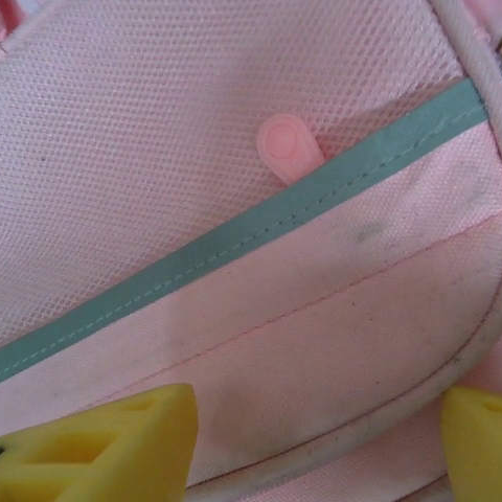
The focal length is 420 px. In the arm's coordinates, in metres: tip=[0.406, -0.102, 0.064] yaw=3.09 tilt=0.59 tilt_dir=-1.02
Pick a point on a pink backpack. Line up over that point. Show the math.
Pink backpack: pixel (344, 314)
Where the gripper would land: (317, 404)
Offset right in the picture ≈ 0.006 m
Offset up in the picture ≈ 0.021 m
Picture right, in the arm's axes = (cos(yaw), sin(yaw)) = (cos(3.09), sin(3.09)) = (-0.999, 0.052)
Picture up, in the arm's axes = (-sin(yaw), cos(yaw)) = (-0.052, -0.999)
Move = offset right × picture right + offset up × picture up = 0.006 × (-0.999, 0.052) + 0.021 × (-0.052, -0.999) = (-0.007, -0.021) m
Goal = tip + move = (0.406, -0.102) + (-0.007, -0.021) = (0.399, -0.123) m
Distance to move = √((-0.007)² + (-0.021)²) = 0.022 m
Already lined up (within 0.02 m)? 0.022 ≥ 0.02, so no
